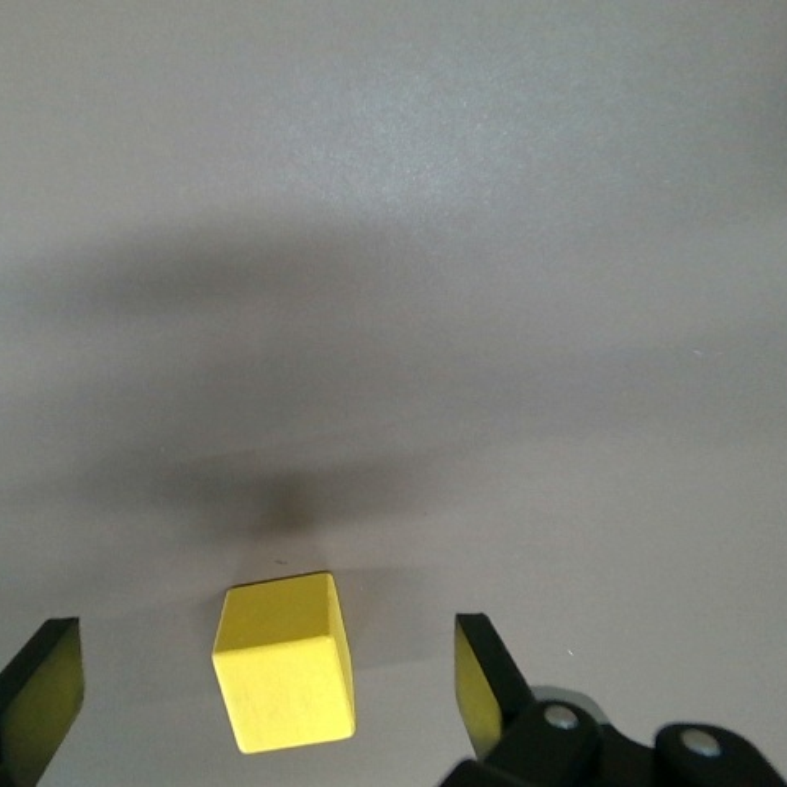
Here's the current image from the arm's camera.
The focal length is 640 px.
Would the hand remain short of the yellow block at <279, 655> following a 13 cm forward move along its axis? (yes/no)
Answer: no
